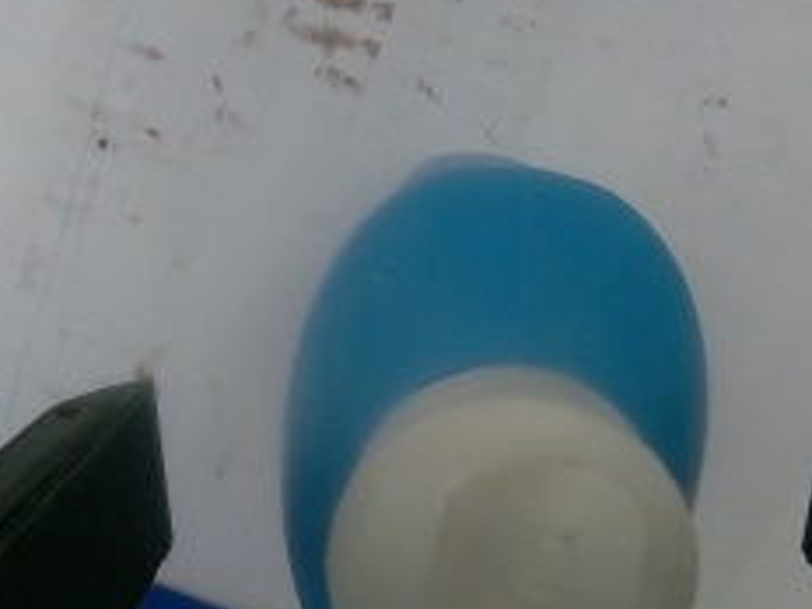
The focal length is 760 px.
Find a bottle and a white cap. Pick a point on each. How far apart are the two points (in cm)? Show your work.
Bottle: pixel (498, 404), depth ≈ 6.4 cm
White cap: pixel (516, 547), depth ≈ 5.6 cm
Gap across the image ≈ 1.0 cm
Depth gap = 6.4 - 5.6 = 0.8 cm
Distance = √(gap across the image² + depth gap²) = √(1.0² + 0.8²) = 1.3 cm
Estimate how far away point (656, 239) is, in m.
0.239
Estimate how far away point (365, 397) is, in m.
0.082
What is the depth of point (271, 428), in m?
0.262
